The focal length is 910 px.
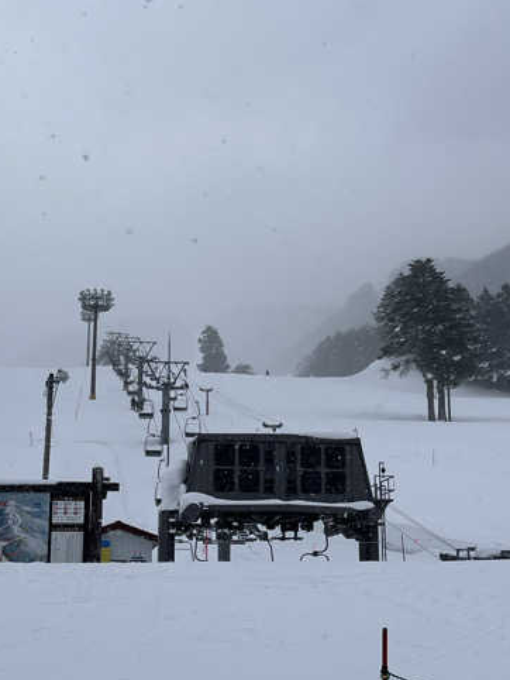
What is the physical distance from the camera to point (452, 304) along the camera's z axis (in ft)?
247

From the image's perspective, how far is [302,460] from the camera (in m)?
33.0

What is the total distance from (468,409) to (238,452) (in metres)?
48.5

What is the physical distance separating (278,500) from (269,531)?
1.17 meters

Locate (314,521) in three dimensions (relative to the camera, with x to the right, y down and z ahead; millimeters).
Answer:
(2102, 6396, 31896)

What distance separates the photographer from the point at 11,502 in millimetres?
27973

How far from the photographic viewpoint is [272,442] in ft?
108

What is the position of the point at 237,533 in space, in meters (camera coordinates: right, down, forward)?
(-0.63, 6.92, 32.18)

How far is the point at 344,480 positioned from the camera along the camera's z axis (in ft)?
108

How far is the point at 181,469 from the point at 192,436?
1.54 meters

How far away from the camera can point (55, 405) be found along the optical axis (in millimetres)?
70275

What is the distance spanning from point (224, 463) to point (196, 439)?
1345 mm

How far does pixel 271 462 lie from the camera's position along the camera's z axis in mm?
32975

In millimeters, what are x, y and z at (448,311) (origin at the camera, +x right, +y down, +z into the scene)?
(15734, -2283, 74081)

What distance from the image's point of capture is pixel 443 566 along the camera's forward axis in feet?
81.4

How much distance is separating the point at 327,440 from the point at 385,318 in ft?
148

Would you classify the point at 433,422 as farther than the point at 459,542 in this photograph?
Yes

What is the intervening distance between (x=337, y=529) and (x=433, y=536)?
517 centimetres

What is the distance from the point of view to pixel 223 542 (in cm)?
3137
